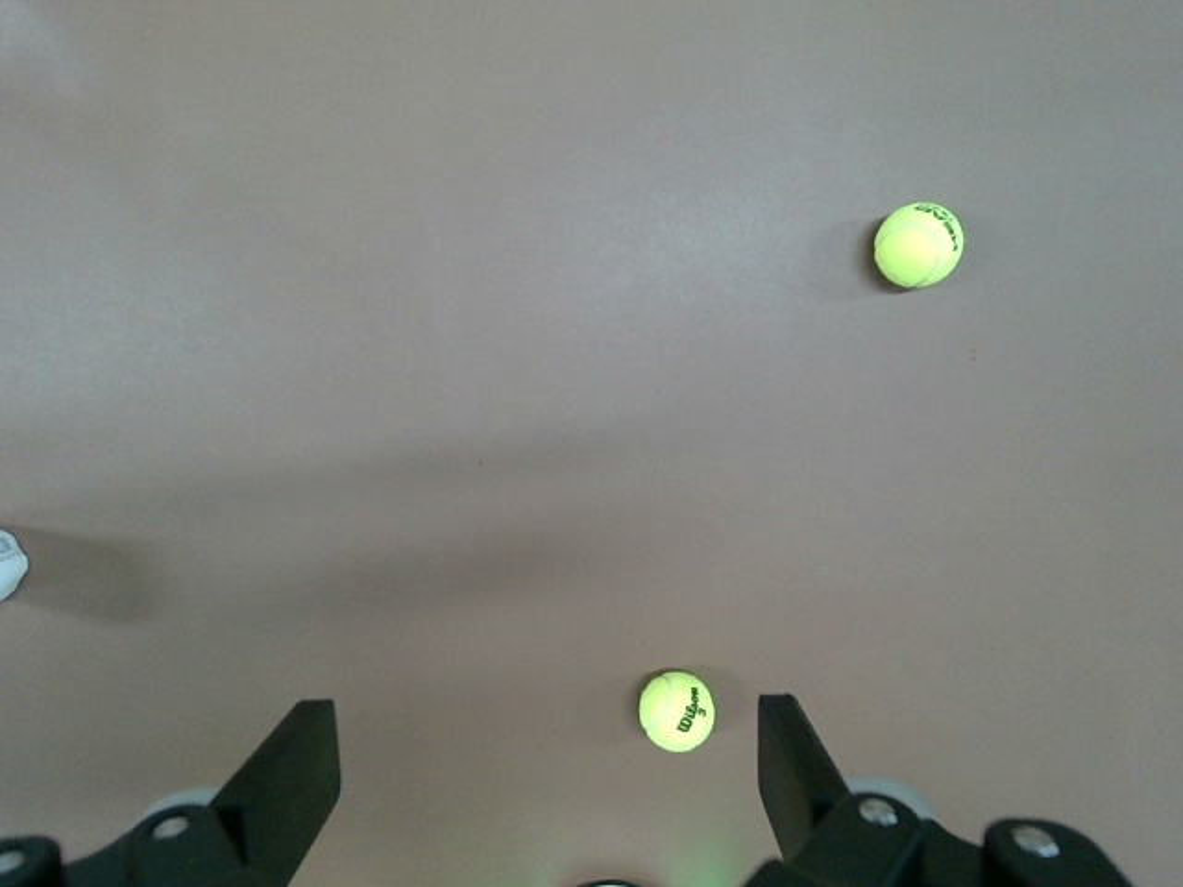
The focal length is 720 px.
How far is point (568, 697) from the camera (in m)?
0.693
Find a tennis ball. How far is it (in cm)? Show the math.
Pixel: (917, 239)
Edges: (889, 215), (947, 273)
Span in the image = sqrt((947 - 889)^2 + (273 - 215)^2) = 82 px
Physical span ≈ 6.5 cm
Distance from the camera = focal length * physical span / span in the image = 720 * 6.5 / 82 = 57.1 cm
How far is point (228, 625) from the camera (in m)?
0.687
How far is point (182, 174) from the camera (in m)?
0.619
